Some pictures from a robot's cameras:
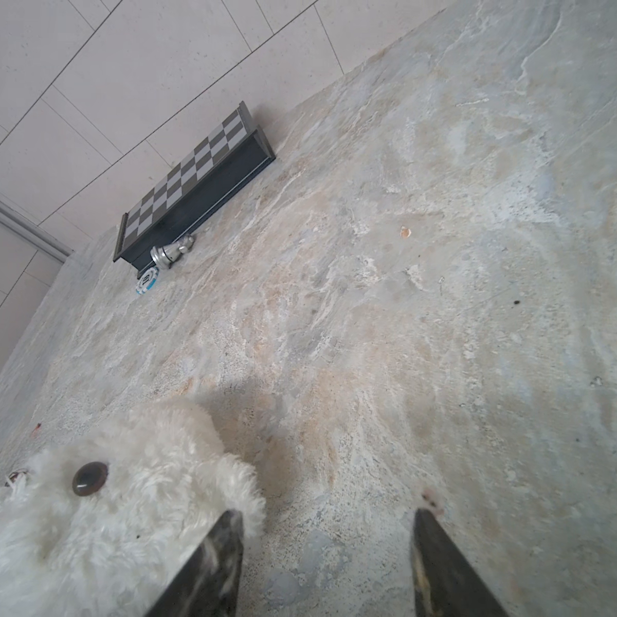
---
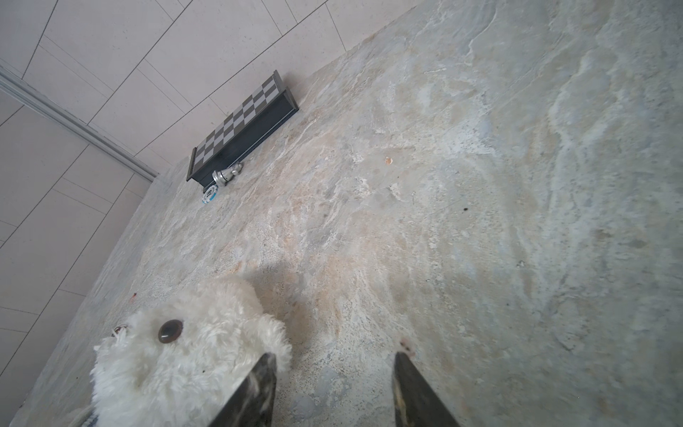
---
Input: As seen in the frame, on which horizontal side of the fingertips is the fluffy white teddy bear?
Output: left
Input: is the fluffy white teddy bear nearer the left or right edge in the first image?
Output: left
